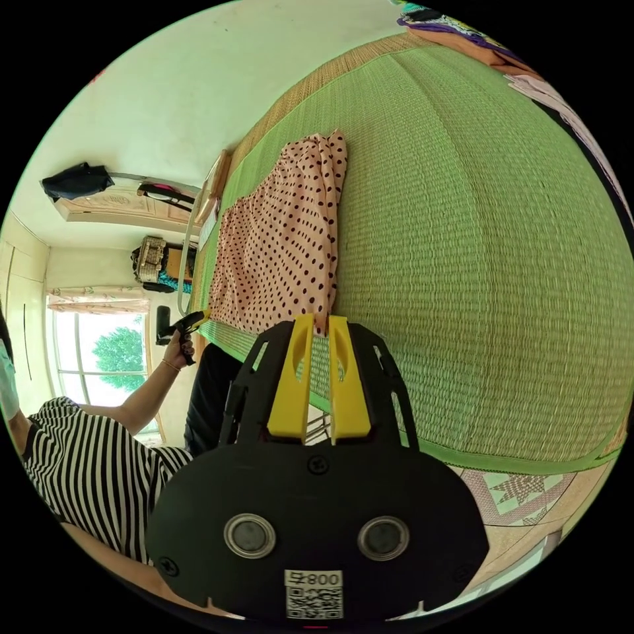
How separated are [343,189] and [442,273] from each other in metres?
0.185

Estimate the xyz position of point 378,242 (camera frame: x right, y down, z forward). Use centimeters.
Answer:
(6.6, -8.9, 19.1)

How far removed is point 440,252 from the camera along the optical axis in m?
0.143

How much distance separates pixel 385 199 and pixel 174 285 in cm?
299.3

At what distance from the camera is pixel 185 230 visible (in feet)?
5.776

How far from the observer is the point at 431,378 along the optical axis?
0.143m

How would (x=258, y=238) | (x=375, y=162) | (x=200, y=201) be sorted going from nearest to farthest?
(x=375, y=162)
(x=258, y=238)
(x=200, y=201)

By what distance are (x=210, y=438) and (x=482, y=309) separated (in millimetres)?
678

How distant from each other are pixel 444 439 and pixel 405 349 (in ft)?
0.306

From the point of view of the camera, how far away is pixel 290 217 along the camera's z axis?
276mm

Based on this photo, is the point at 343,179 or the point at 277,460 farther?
the point at 343,179

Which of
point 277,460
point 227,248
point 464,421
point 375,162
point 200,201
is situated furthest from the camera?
point 200,201

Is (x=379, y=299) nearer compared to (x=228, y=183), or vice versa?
(x=379, y=299)

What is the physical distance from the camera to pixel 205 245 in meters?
0.866

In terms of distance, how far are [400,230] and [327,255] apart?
9.2 centimetres

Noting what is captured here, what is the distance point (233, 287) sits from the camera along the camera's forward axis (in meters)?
0.403

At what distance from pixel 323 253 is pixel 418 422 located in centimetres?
21.0

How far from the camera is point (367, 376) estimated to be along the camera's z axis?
78mm

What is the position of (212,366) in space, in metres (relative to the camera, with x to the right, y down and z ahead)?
(-0.355, 0.149, 0.550)

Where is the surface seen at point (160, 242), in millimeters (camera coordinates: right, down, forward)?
(-2059, -1031, 1744)

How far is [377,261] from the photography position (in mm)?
192

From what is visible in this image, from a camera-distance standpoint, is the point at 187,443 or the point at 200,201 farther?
the point at 200,201

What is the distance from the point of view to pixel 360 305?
205mm
